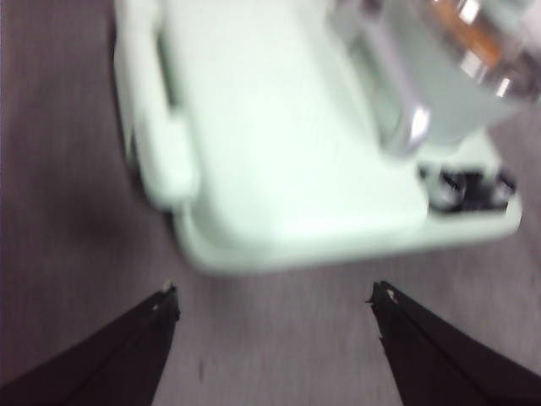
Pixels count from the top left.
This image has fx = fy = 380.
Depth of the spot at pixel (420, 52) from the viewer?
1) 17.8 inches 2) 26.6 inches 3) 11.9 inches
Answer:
3
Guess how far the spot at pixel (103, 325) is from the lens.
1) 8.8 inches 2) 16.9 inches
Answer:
1
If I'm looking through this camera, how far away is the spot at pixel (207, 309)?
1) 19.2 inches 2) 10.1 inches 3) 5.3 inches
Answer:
2
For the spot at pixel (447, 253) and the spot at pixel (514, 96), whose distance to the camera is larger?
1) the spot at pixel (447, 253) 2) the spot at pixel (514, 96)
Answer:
1
